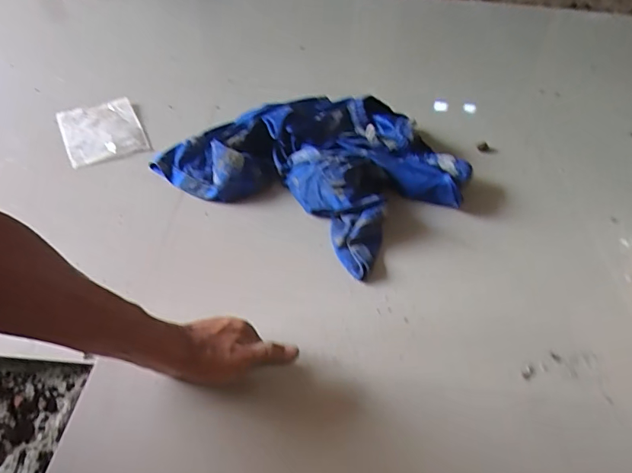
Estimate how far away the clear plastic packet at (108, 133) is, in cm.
74.5
